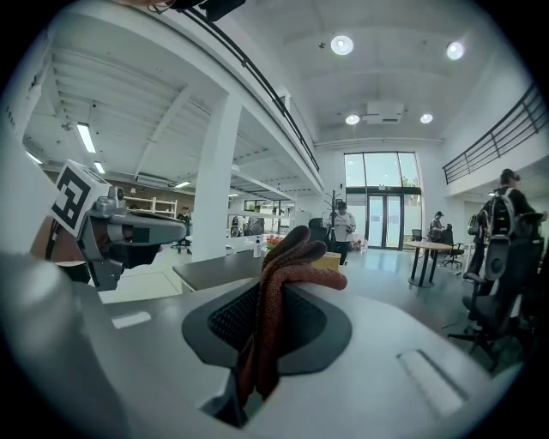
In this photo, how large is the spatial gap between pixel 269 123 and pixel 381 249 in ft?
19.267

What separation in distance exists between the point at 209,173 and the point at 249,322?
1181 mm

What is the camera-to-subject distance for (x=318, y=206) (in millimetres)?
5421

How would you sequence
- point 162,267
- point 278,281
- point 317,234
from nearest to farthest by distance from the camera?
point 278,281
point 317,234
point 162,267

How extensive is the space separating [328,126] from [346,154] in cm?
149.3

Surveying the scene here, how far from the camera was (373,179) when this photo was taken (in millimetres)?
4561

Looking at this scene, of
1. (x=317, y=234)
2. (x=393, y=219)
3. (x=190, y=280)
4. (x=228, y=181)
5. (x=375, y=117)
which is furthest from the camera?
(x=393, y=219)

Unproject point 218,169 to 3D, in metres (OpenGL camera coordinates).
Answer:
(-0.485, 0.399, -1.051)

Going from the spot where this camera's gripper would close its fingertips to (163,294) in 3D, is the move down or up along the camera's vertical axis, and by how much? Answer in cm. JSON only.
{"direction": "down", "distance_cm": 125.9}

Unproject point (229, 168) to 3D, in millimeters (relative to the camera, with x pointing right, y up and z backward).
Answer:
(-420, 441, -1157)

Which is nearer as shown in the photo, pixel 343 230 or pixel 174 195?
pixel 343 230

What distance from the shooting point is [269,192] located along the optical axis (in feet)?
7.658

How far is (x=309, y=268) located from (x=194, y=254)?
1.277 metres

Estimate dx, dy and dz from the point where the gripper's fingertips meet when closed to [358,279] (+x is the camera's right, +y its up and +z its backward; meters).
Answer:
(0.486, -0.314, -0.497)

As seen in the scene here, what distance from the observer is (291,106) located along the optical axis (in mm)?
3363

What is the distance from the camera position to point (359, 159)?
480.7 centimetres

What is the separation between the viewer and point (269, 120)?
1.717 metres

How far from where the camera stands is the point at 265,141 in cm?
203.5

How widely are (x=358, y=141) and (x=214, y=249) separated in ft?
20.378

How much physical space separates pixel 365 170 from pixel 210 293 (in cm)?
643.4

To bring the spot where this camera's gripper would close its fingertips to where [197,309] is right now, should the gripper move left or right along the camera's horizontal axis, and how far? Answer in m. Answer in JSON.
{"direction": "left", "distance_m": 0.032}

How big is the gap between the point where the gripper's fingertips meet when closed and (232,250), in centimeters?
130.1

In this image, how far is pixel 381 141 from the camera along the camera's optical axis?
13.046ft

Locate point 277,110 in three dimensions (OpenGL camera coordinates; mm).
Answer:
(63, 1672, -1734)

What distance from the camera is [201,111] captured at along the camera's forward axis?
150.0 cm

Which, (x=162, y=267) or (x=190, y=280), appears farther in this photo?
(x=162, y=267)

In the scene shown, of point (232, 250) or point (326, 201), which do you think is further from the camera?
point (326, 201)
